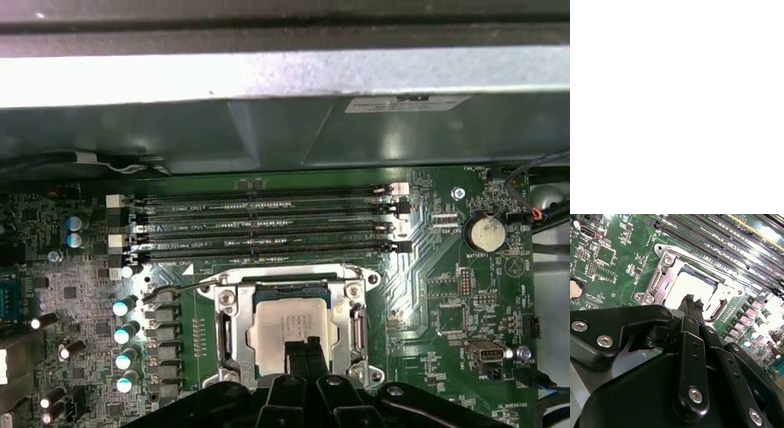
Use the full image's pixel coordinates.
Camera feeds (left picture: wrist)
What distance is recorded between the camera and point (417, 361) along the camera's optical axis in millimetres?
202

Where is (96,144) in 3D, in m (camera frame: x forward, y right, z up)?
(0.139, -0.074, 0.029)

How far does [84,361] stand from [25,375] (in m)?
0.028

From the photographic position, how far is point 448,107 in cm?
9.5

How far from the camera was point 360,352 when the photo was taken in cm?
19.5

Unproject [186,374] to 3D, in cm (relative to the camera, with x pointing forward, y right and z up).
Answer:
(19.7, -5.4, -8.7)

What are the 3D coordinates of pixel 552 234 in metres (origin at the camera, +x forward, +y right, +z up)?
(0.222, 0.171, -0.010)

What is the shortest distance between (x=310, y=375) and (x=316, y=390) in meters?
0.013

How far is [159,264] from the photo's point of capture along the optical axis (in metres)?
0.196

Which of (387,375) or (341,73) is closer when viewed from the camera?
(341,73)

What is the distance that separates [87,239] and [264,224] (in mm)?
98

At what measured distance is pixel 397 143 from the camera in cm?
14.1

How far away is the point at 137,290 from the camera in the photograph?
0.642 feet

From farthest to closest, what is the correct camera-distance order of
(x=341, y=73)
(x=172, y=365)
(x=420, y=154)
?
(x=172, y=365)
(x=420, y=154)
(x=341, y=73)

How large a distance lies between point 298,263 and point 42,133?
0.433ft

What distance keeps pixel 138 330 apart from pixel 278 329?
0.078 meters

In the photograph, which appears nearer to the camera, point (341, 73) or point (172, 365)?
point (341, 73)

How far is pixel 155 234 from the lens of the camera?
0.634 ft

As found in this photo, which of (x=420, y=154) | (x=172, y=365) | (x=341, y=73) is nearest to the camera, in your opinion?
(x=341, y=73)

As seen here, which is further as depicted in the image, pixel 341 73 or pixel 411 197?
pixel 411 197

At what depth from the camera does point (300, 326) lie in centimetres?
19.1

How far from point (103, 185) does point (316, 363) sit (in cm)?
14.7

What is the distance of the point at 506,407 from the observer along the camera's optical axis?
204 millimetres
